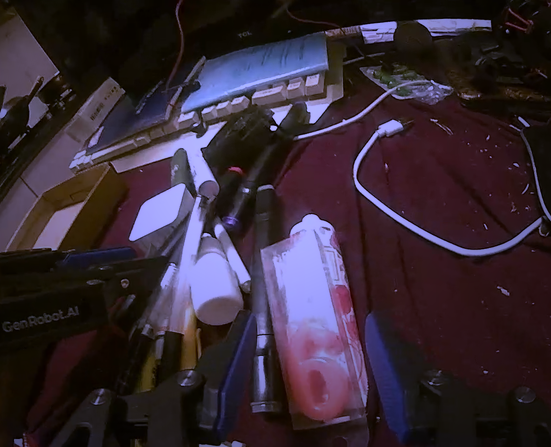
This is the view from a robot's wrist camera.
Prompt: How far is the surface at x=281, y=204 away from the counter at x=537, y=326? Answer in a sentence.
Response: It's about 17.0 cm.

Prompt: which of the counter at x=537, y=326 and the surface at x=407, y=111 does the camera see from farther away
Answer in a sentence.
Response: That would be the surface at x=407, y=111.

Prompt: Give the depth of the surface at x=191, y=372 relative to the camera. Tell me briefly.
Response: Estimated at 7.9 cm.

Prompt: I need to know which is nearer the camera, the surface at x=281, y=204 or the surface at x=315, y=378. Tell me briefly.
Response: Looks like the surface at x=315, y=378.

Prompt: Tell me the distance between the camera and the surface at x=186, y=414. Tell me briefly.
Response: Roughly 6.5 cm from the viewpoint.

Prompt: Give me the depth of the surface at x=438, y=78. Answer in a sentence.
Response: It's 24.5 cm away.

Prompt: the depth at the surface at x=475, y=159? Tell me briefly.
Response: Around 17.1 cm.

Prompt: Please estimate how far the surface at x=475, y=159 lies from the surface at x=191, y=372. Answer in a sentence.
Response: It comes to 20.4 cm.

